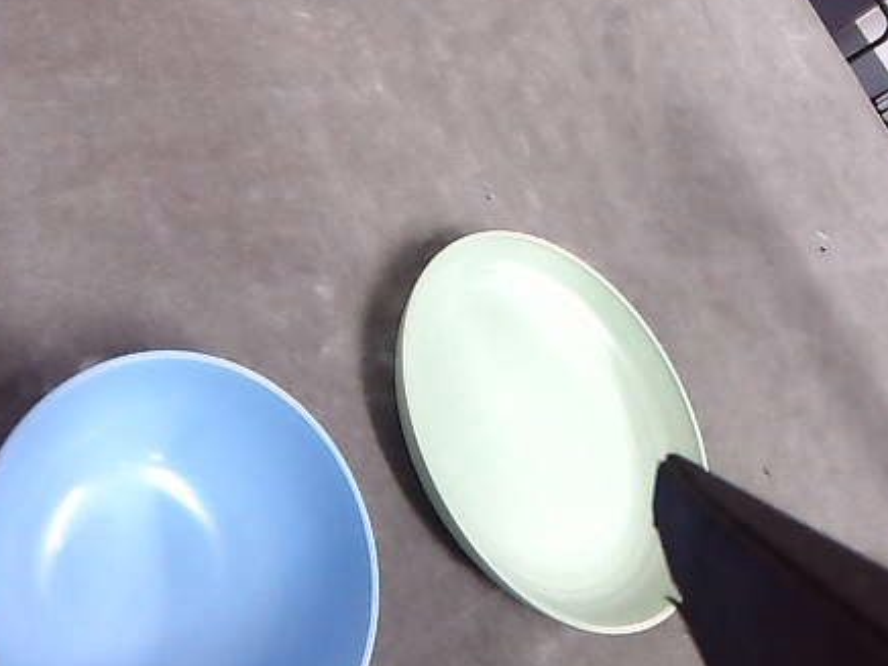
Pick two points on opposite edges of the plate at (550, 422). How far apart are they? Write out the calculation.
Physical size ≈ 19.7 cm
Opposite edges: (448, 247), (658, 624)
Size in pixels = √((658 − 448)² + (624 − 247)²) = 432 px
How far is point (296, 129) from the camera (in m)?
0.474
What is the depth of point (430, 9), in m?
0.589
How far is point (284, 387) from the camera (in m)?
0.399
